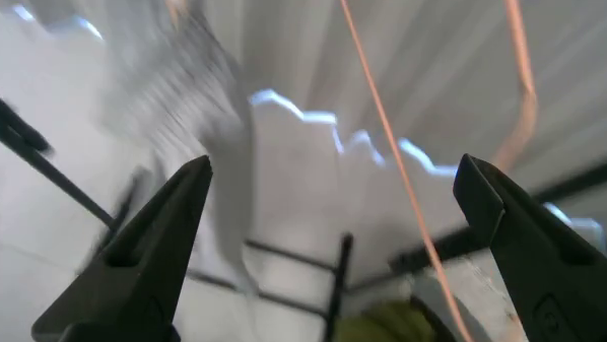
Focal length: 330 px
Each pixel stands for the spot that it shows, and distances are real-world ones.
<question>dist point (x=74, y=54) to point (x=579, y=88)?</question>
<answer>Straight line: 64.8 in.</answer>
<question>So is point (x=14, y=81) further from the camera than 90 in, would you say? Answer yes or no.</question>
<answer>no</answer>
<question>Of point (x=365, y=223) and point (x=400, y=74), which sits deeper in the scene?</question>
<answer>That's point (x=365, y=223).</answer>
<question>camera to point (x=74, y=54) distance pls</question>
<answer>Somewhere near 49.0 in.</answer>
<question>Now find how far point (x=485, y=69) is from point (x=365, y=223).</question>
<answer>Looks like 24.1 in.</answer>
<question>Is point (x=497, y=116) more distant from the camera than 20 in? Answer yes or no.</question>
<answer>yes</answer>
<question>Are the camera and point (x=579, y=88) separated by more than 74 in? Answer yes or no.</question>
<answer>no</answer>
